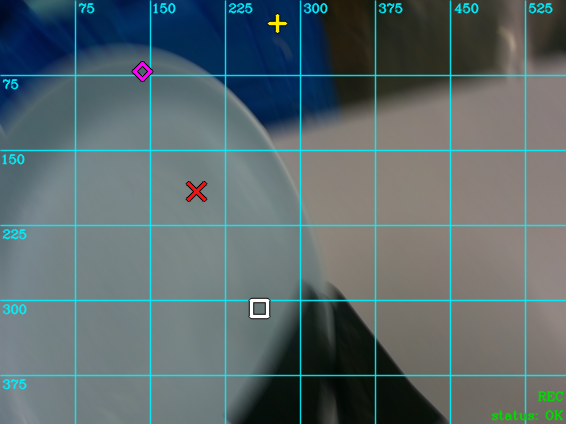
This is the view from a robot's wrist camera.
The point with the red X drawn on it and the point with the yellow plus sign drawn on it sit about 366 millimeters from each other.
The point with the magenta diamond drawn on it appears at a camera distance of 124 millimeters.
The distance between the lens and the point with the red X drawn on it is 126 millimeters.
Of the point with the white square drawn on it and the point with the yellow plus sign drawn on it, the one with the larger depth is the point with the yellow plus sign drawn on it.
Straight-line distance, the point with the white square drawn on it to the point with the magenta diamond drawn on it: 92 millimeters.
